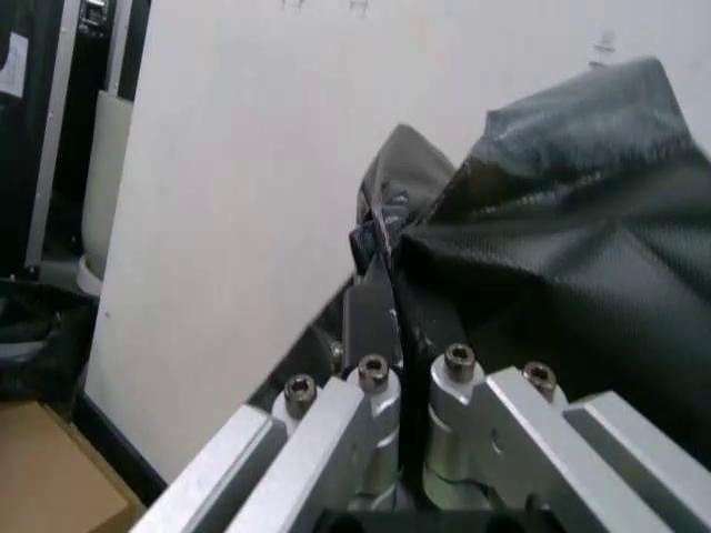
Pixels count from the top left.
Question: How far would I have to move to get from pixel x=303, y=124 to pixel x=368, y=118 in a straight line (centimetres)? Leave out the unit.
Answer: 9.8

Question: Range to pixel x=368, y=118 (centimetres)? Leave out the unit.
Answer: 46.3

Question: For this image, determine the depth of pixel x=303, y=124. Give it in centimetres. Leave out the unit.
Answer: 50.5

